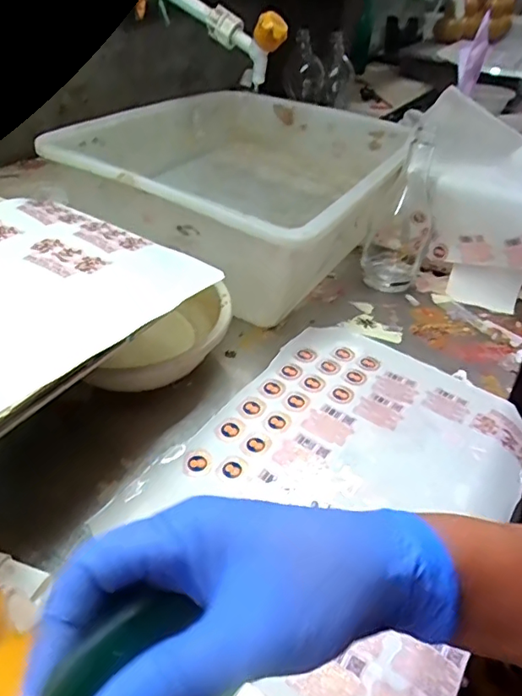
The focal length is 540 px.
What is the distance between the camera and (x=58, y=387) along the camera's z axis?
1.206ft

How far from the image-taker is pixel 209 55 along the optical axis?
1148mm

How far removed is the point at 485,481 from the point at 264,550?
379 millimetres

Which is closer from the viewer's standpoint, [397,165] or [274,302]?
[274,302]

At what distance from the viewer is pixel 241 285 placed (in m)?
0.600

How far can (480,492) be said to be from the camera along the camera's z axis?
19.51 inches

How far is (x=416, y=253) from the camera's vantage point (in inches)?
29.89

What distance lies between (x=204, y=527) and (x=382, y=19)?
2.020 meters

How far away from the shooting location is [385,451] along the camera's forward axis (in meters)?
0.506

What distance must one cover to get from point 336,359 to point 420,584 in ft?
1.334

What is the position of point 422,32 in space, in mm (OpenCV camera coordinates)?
(541, -1055, 1800)

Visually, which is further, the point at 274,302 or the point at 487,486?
the point at 274,302

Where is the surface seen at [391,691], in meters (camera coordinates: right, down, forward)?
(0.083, 0.219, 0.343)

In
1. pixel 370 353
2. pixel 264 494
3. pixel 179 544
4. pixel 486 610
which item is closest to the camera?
pixel 179 544

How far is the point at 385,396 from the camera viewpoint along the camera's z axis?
1.832ft

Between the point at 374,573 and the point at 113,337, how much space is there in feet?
0.901

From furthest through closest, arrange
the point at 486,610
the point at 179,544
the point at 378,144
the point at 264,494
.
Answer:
the point at 378,144, the point at 264,494, the point at 486,610, the point at 179,544

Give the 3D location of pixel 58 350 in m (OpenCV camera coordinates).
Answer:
(-0.143, 0.001, 0.382)

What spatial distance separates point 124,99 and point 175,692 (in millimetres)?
1112

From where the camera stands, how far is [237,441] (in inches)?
19.63

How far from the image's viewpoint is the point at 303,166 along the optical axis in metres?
0.866

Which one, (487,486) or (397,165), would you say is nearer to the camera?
(487,486)

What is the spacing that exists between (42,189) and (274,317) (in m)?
0.501
